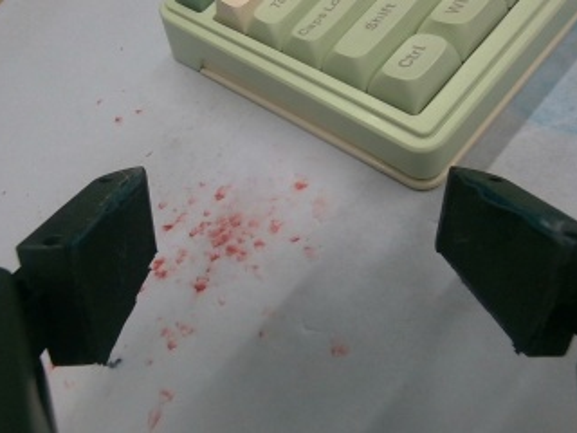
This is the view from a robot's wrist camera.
| greater camera distance (point (128, 204), point (289, 246)) | point (289, 246) |
| point (92, 246) depth | 2.9 inches |
| point (38, 55) depth from viewpoint | 9.9 inches |
| farther target (point (525, 152), point (303, 166)) | point (303, 166) |
| point (276, 80) depth | 5.4 inches |
| Euclidean point (128, 204)–point (276, 80) | 2.9 inches |
| true distance point (92, 246) to point (303, 166) | 3.4 inches |
